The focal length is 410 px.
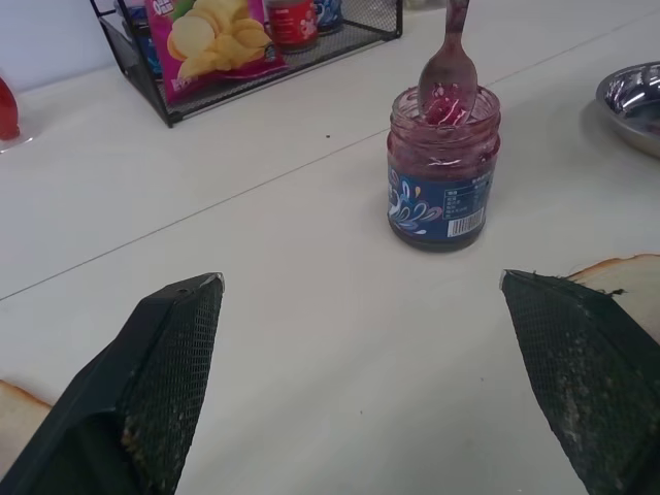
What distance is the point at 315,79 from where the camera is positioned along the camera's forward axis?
43.3cm

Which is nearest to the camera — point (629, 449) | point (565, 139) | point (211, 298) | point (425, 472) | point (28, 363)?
point (629, 449)

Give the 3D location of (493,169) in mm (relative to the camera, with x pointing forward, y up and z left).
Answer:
(208, 42, -85)

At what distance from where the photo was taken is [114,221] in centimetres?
29.7

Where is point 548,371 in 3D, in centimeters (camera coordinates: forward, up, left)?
(8.2, -2.4, -4.5)

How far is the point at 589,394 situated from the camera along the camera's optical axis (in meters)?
0.069

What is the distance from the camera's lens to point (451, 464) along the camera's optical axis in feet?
0.496

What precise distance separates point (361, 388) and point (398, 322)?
0.040 meters

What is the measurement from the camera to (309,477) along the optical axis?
0.158m

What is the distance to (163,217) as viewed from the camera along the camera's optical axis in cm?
29.3

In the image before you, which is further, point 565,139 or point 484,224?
point 565,139

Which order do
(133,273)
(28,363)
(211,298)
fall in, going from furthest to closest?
(133,273) > (28,363) > (211,298)

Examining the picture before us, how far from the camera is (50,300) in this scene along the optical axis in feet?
0.811

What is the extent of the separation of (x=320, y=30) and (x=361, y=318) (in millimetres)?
439

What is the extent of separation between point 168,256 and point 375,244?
0.436 ft

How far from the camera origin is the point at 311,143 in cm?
34.1

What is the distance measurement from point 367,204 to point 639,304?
0.157 metres

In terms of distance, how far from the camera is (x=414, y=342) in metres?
0.195

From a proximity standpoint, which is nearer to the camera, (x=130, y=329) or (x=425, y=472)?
(x=130, y=329)

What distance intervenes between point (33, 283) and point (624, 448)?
309mm

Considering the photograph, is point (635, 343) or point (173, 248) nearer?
point (635, 343)

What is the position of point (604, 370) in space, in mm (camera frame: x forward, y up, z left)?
(66, -20, -45)
